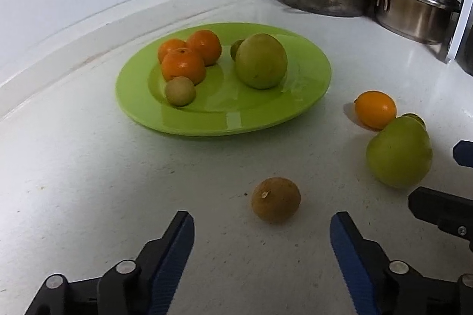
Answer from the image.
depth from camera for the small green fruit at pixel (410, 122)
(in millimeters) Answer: Approximately 157 mm
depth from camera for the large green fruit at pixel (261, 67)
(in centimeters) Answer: Approximately 22 cm
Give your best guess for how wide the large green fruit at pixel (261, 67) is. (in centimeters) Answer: Approximately 5 cm
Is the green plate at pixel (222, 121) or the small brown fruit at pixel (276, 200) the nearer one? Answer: The small brown fruit
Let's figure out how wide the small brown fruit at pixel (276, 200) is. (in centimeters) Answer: Approximately 3 cm
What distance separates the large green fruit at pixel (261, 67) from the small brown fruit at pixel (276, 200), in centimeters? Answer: Approximately 13 cm
